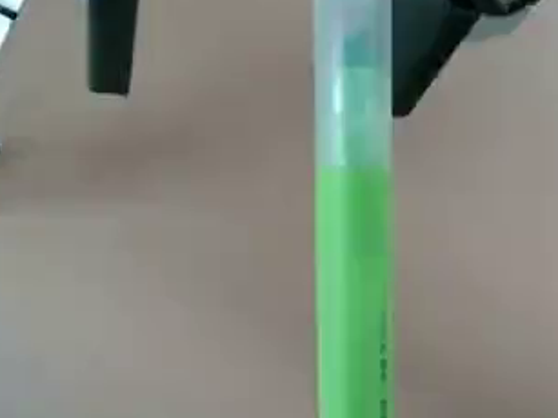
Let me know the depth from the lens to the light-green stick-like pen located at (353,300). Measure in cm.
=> The light-green stick-like pen located at (353,300) sits about 13.5 cm away.
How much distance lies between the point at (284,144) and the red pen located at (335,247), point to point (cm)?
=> I don't see any red pen in this image.
